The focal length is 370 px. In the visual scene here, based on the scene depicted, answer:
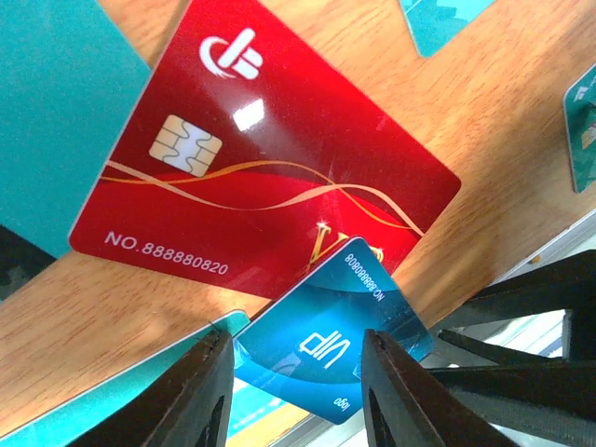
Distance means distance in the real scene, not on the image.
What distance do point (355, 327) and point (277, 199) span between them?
6.0 centimetres

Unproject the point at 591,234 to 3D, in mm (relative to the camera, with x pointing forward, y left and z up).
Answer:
(181, -149, -7)

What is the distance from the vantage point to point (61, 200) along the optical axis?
0.202 ft

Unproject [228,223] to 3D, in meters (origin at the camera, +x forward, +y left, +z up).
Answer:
(0.078, 0.014, -0.001)

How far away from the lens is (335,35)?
67 mm

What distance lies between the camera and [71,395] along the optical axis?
0.278 feet

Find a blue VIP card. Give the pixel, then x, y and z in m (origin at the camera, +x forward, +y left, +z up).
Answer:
(331, 340), at (0.117, -0.012, -0.038)

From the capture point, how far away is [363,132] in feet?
0.27

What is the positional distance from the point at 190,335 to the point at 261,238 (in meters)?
0.03

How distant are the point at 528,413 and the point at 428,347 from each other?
5.8 cm

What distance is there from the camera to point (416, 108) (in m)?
0.08

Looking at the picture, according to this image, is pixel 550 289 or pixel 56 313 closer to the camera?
pixel 56 313

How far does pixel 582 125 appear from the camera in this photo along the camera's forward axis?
11.5cm

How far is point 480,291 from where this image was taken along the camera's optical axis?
0.15 m

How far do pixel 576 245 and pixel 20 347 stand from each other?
0.739 feet

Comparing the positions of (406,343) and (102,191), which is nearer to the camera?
(102,191)

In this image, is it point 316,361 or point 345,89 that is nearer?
point 345,89

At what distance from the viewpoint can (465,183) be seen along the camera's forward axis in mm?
106
